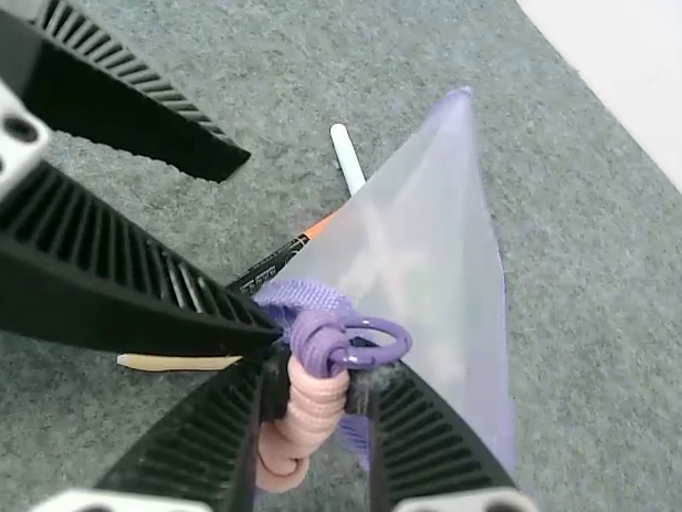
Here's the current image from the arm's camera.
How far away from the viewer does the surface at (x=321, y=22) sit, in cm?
roughly 39.1 cm
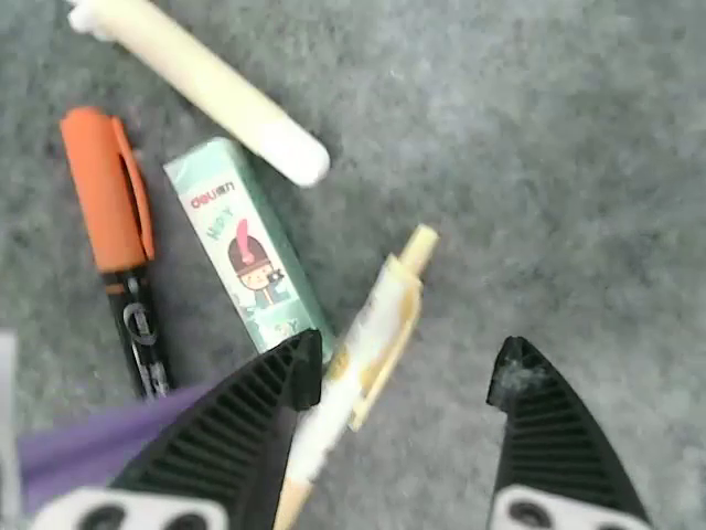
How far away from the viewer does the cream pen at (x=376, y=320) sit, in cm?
roughly 12.7 cm
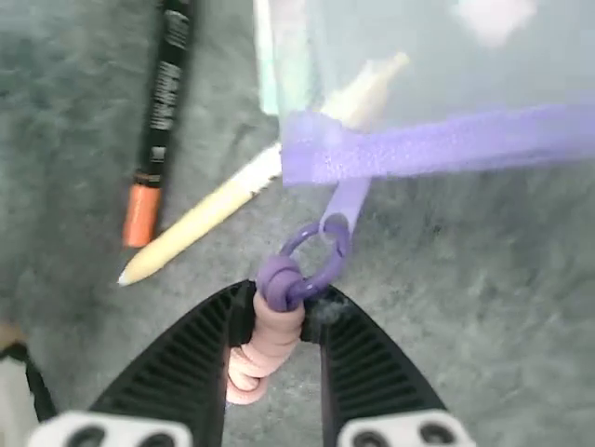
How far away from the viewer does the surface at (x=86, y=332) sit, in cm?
roughly 19.1 cm
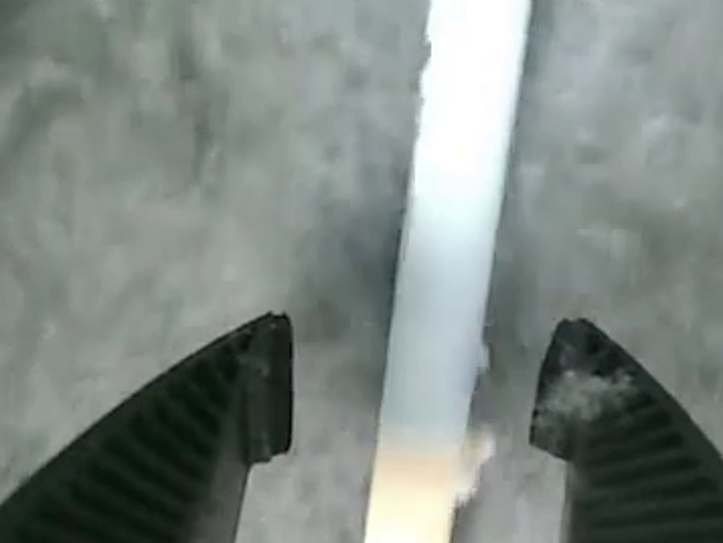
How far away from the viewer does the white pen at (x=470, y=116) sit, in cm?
roughly 11.6 cm
